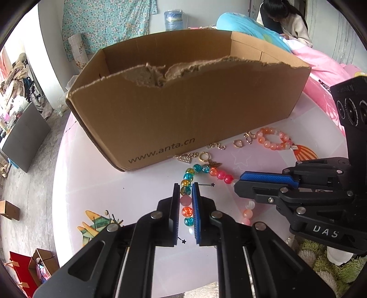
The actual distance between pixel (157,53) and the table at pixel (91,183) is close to 11.2 inches.
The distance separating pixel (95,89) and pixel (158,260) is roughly 6.0 inches.
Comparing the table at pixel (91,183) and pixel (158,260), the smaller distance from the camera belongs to pixel (158,260).
